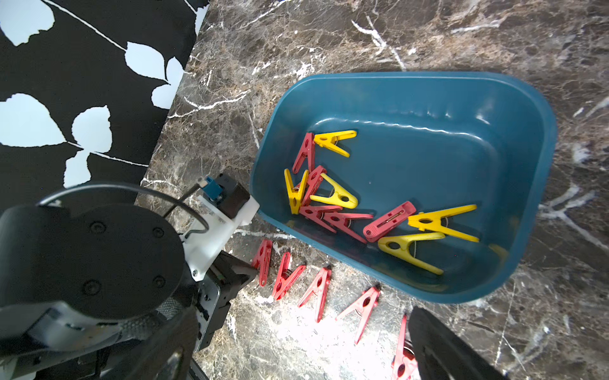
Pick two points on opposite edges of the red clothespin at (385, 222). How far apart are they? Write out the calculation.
Actual size ≈ 5.7 cm
Edge pixels: (365, 237), (412, 204)
Size in the image = √((412 − 365)² + (237 − 204)²) = 57 px
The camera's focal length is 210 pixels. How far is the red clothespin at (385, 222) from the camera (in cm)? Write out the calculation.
Depth = focal length × actual size ÷ size in the image = 210 × 5.7 ÷ 57 = 21.0 cm
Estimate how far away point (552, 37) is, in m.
0.197
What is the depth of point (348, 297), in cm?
23.8
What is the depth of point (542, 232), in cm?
17.3
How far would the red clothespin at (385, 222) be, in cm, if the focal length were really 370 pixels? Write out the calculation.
Depth = focal length × actual size ÷ size in the image = 370 × 5.7 ÷ 57 = 37.0 cm
